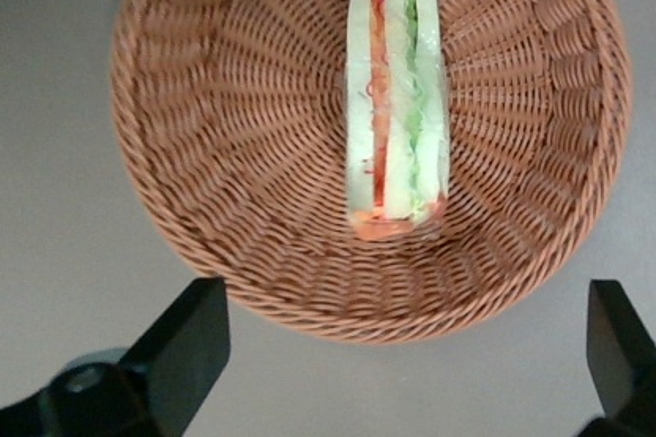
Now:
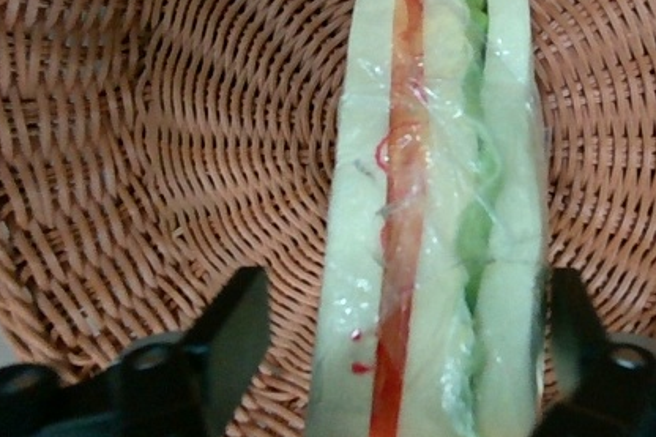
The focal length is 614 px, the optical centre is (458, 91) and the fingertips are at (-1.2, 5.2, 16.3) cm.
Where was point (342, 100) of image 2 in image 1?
[347, 65]
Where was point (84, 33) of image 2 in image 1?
[182, 33]
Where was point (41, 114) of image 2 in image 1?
[159, 81]
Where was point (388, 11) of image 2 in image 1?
[366, 20]
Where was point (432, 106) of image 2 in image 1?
[391, 67]
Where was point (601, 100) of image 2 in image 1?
[481, 65]
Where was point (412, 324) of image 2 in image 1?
[388, 154]
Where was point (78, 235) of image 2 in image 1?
[180, 153]
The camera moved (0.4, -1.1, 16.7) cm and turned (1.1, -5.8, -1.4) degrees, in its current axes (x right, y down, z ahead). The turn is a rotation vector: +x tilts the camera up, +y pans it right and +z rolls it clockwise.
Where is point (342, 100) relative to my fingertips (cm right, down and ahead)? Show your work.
Same point in image 1: (347, 65)
Lens distortion: small
With the camera's turn undone = (347, 65) rotated by (-1.1, 5.8, 1.4) degrees = (411, 75)
Shift in x = 411 - 342 = 69 px
Pixels from centre = 411 - 458 = -47 px
Depth = (focal length * move right - pixels from centre * move ahead) / shift = (614 * 0.4 - (-47) * 16.7) / 69 = (245.6 - (-784.9)) / 69 = 1030.5 / 69 = 14.9 cm
Right of the camera = (x - centre x) * depth / focal length = (342 - 458) * 14.9 / 614 = -2.8 cm
Down from the camera = (y - centre y) * depth / focal length = (100 - 91) * 14.9 / 614 = 0.2 cm
From the fingertips = (right, down, depth) - fingertips = (-2.8, 0.2, 14.9) - (-1.2, 5.2, 16.3) = (-1.6, -5.0, -1.4) cm
Between the fingers? no
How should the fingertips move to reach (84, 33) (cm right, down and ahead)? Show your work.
Same point in image 1: (182, 33)
Lens distortion: small
With the camera's turn undone = (182, 33) rotated by (-1.1, 5.8, 1.4) degrees = (255, 41)
Shift in x = 255 - 84 = 171 px
Pixels from centre = 255 - 458 = -203 px
Depth = (focal length * move right - pixels from centre * move ahead) / shift = (614 * 0.4 - (-203) * 16.7) / 171 = (245.6 - (-3390.1)) / 171 = 3635.7 / 171 = 21.3 cm
Right of the camera = (x - centre x) * depth / focal length = (84 - 458) * 21.3 / 614 = -13.0 cm
Down from the camera = (y - centre y) * depth / focal length = (33 - 91) * 21.3 / 614 = -2.0 cm
From the fingertips = (right, down, depth) - fingertips = (-13.0, -2.0, 21.3) - (-1.2, 5.2, 16.3) = (-11.8, -7.2, 5.0) cm
Between the fingers? no
